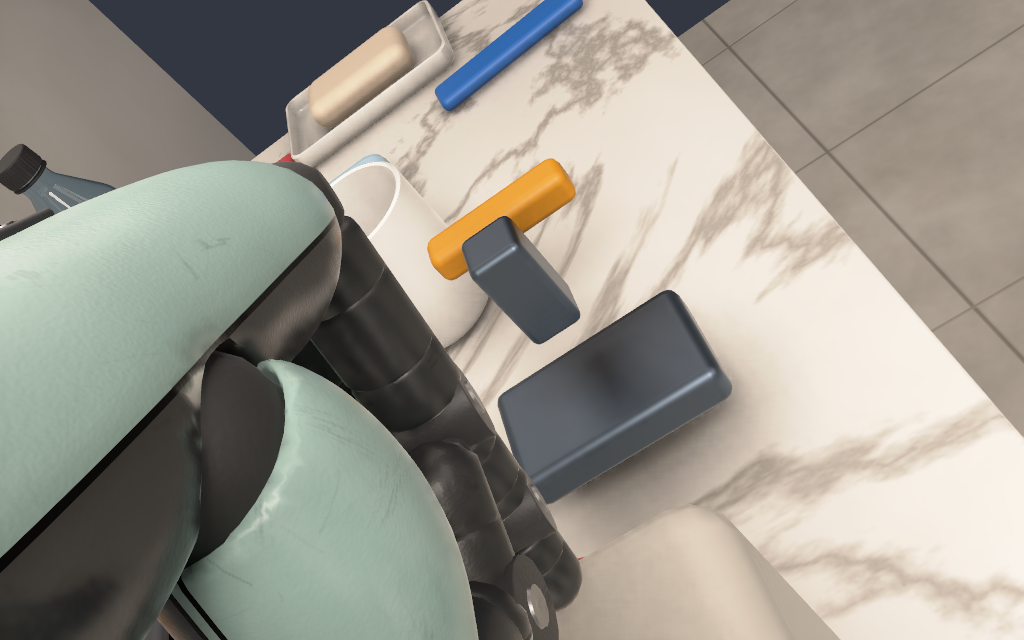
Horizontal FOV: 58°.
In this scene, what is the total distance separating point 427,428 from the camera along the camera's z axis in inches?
6.14

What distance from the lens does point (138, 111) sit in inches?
67.05

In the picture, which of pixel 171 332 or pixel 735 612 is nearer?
pixel 171 332

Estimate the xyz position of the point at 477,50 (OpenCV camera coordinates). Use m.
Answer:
(-0.027, -0.214, 0.730)

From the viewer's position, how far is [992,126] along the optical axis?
1.531m

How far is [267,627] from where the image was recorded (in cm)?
8.7

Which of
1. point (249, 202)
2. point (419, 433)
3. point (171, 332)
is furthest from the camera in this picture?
point (419, 433)

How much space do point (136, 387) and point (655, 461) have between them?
0.364 m

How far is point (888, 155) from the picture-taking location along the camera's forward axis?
1.615m

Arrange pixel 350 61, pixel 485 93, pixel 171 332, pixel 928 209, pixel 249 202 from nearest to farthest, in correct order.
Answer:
1. pixel 171 332
2. pixel 249 202
3. pixel 485 93
4. pixel 350 61
5. pixel 928 209

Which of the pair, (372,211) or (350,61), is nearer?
(372,211)

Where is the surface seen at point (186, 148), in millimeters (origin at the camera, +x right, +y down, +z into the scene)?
(-635, -334, 1792)

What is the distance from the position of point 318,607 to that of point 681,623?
0.355ft

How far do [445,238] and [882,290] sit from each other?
0.198 meters

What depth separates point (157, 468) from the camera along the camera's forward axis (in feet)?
0.245

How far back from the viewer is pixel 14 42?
1.462 meters

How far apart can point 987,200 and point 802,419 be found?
1.258 m

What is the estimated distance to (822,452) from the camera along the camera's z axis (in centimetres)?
38.0

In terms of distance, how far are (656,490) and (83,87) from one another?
1.486 m

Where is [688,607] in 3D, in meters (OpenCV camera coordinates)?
(0.034, 0.056, 0.179)

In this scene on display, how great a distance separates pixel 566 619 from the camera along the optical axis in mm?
192

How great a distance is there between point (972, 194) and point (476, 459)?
5.064ft

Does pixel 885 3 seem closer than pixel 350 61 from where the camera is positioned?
No
